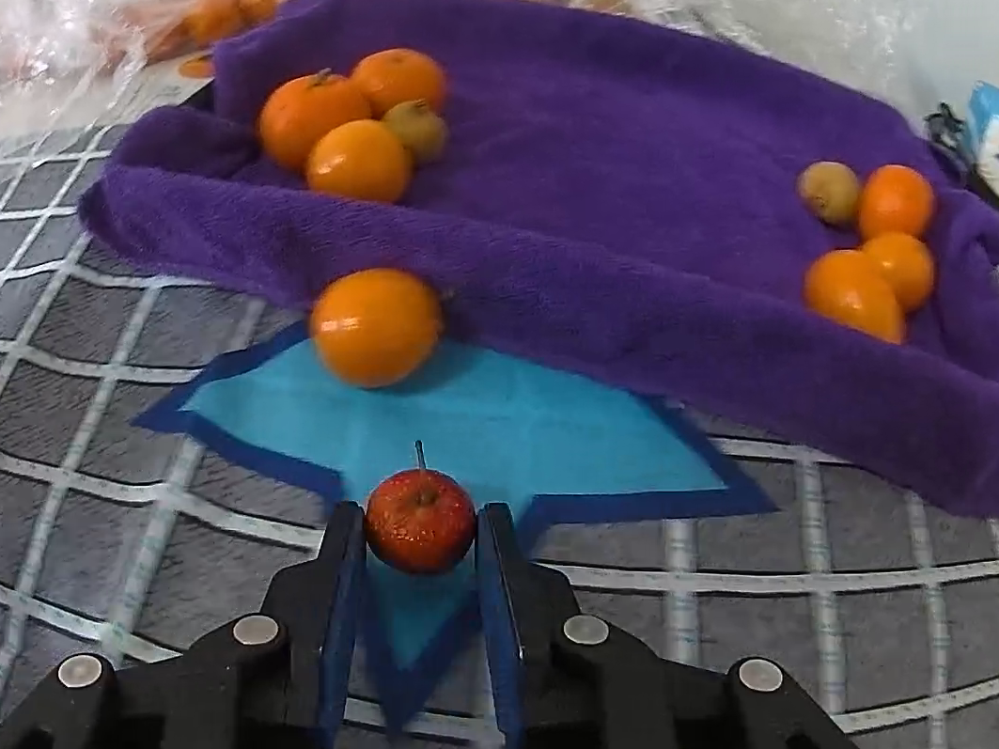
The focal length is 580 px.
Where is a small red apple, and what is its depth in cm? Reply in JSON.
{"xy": [419, 521], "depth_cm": 10.9}
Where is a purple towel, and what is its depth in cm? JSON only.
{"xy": [626, 185], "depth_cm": 20.4}
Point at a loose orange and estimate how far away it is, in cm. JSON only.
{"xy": [377, 326], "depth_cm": 14.2}
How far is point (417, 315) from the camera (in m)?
0.145
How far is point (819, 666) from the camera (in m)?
0.103
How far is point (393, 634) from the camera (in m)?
0.117
